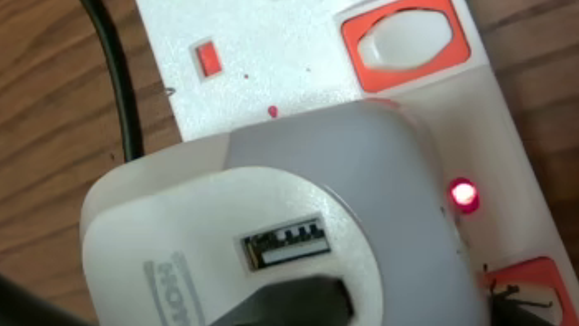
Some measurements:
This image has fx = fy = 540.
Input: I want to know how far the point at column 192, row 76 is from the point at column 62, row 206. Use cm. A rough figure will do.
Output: 8 cm
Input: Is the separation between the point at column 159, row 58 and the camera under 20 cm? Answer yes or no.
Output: yes
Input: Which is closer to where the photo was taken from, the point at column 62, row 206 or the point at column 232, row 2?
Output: the point at column 232, row 2
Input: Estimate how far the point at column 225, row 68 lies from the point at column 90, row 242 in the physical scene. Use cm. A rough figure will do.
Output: 5 cm
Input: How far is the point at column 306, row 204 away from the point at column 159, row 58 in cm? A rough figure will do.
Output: 6 cm
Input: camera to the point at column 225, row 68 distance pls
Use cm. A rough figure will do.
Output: 12 cm
